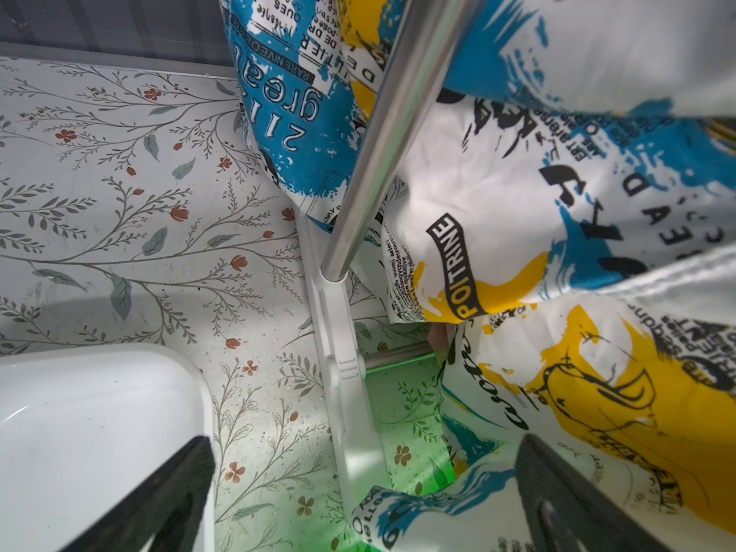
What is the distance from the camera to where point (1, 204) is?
10.12 inches

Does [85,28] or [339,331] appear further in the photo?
[85,28]

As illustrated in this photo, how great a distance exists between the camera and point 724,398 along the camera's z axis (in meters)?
0.106

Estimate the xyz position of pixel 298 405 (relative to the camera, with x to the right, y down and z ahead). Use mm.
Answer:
(-62, 107, 274)

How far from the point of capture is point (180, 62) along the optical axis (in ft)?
1.208

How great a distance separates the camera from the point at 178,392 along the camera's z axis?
0.246 m

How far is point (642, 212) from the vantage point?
0.099 m

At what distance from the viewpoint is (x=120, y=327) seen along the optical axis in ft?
0.831

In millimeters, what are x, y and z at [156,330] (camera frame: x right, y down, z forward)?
(-181, 44, 260)

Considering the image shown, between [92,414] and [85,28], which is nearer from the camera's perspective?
[92,414]

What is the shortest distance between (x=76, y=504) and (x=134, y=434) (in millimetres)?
47

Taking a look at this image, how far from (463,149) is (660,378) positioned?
0.115 metres

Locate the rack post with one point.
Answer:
(392,129)

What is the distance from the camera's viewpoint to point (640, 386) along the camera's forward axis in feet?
0.412

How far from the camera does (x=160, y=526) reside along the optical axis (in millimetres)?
72

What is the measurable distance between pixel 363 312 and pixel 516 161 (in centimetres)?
22.2

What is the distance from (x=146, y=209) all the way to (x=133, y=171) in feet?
0.141

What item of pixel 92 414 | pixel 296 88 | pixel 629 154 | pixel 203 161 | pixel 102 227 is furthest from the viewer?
pixel 203 161
